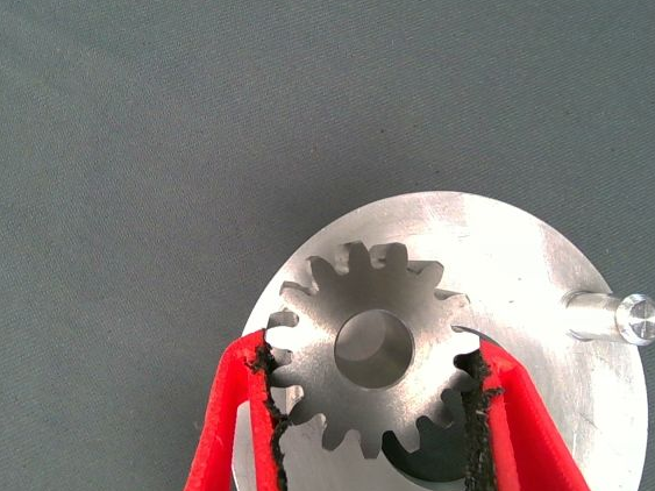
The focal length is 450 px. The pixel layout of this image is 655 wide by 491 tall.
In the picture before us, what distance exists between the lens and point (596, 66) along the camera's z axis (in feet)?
0.54

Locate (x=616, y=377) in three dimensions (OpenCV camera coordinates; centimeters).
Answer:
(9.2, 4.2, 14.5)

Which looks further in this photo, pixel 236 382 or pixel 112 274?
pixel 112 274

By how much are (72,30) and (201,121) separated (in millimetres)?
49

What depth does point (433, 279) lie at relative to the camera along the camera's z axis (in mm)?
90

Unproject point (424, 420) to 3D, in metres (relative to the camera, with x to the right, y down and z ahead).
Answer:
(0.021, 0.039, 0.100)

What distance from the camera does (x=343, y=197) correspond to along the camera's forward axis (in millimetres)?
146

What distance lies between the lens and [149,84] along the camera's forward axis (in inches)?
5.51

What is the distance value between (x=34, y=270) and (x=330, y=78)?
10.9 cm

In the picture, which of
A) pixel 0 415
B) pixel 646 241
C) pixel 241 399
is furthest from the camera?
pixel 646 241

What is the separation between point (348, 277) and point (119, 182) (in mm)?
86

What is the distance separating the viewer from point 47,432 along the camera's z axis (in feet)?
0.41

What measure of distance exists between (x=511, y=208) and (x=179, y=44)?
11.8 cm

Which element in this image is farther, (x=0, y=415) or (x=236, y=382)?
(x=0, y=415)

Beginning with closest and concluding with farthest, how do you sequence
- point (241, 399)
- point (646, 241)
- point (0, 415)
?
point (241, 399) → point (0, 415) → point (646, 241)

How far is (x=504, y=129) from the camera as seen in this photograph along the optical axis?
15.7 cm

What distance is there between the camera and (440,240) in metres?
0.14

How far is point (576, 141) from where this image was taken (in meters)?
0.16

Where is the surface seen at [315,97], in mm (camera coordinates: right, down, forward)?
(-4, -49, 148)

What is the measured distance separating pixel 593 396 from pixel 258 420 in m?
0.12

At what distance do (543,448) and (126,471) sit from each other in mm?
112

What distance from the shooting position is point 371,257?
0.09m

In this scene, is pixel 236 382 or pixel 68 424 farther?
pixel 68 424
